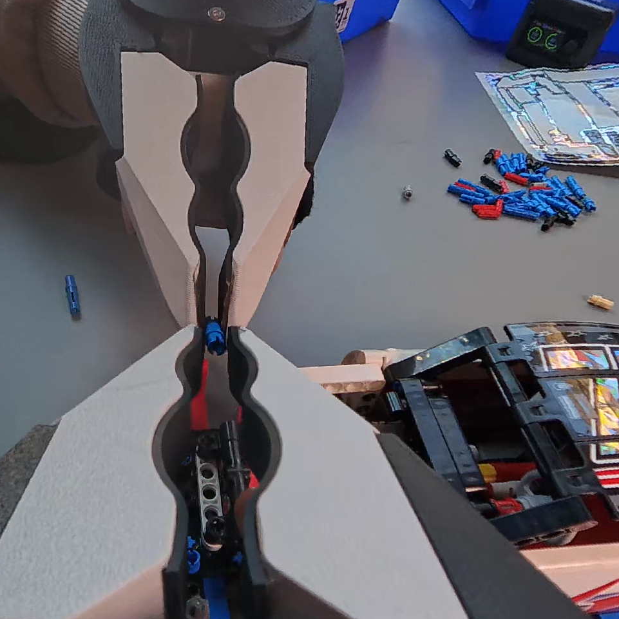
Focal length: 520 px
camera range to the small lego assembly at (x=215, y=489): 178 millimeters
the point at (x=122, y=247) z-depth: 282 millimeters
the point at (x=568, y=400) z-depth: 180 millimeters
